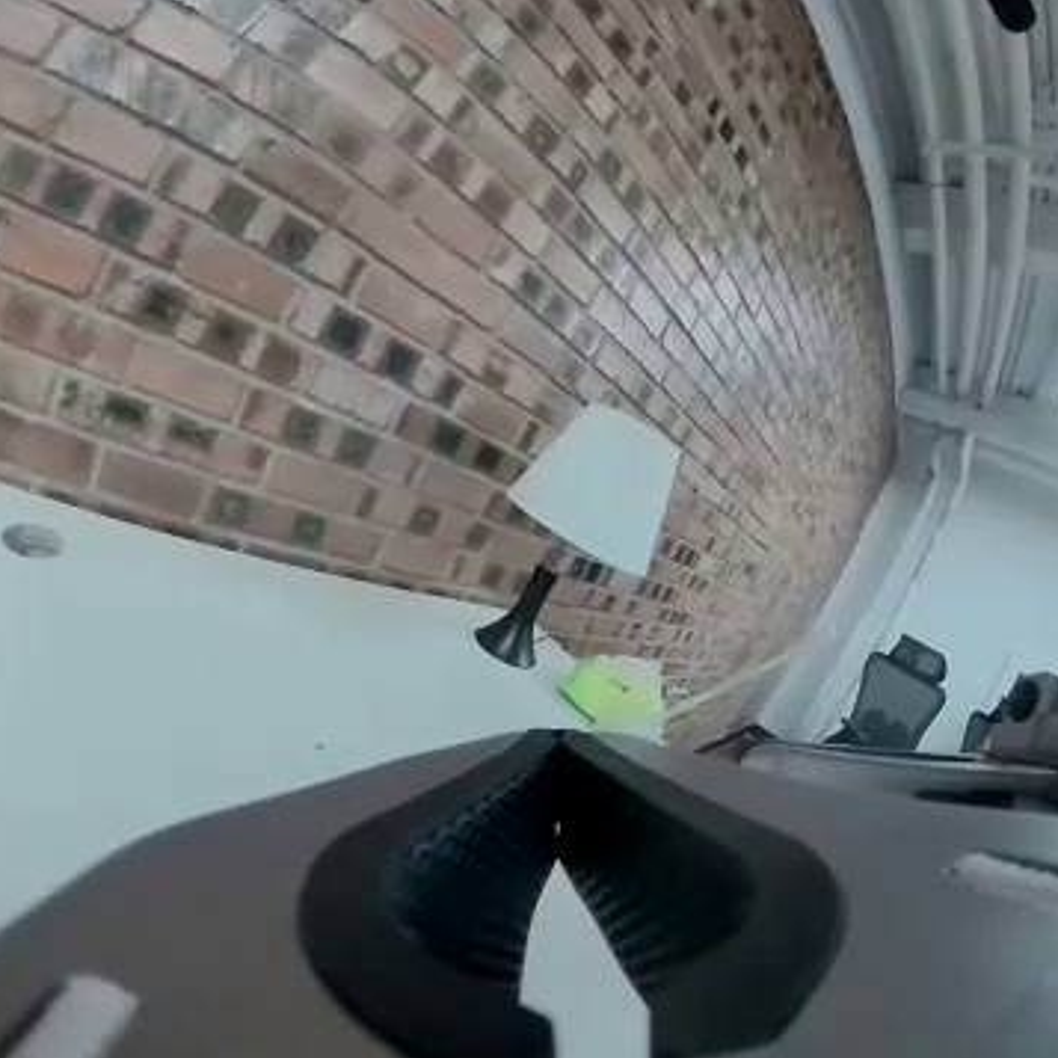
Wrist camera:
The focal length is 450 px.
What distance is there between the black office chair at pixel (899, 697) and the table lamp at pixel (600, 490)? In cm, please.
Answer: Going straight from the black office chair at pixel (899, 697) to the table lamp at pixel (600, 490) covers 236.3 centimeters.
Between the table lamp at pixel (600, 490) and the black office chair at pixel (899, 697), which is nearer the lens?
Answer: When the black office chair at pixel (899, 697) and the table lamp at pixel (600, 490) are compared by distance to the camera, the closer is the table lamp.
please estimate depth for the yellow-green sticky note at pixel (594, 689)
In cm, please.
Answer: The distance from the camera to the yellow-green sticky note at pixel (594, 689) is 56.0 centimeters.
